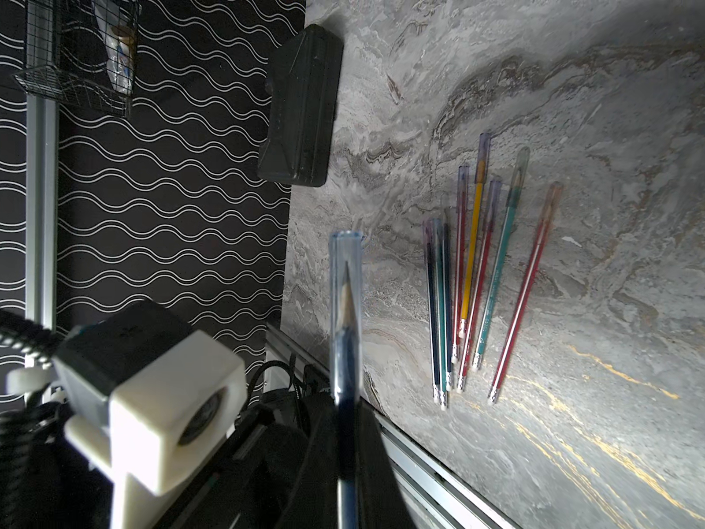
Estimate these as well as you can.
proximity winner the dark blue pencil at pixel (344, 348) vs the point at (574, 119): The dark blue pencil at pixel (344, 348).
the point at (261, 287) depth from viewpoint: 698mm.
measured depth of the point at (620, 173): 213mm.
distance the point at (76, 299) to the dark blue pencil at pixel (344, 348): 624mm.
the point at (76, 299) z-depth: 504mm.
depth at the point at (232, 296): 661mm.
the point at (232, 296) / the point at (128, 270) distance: 193mm.
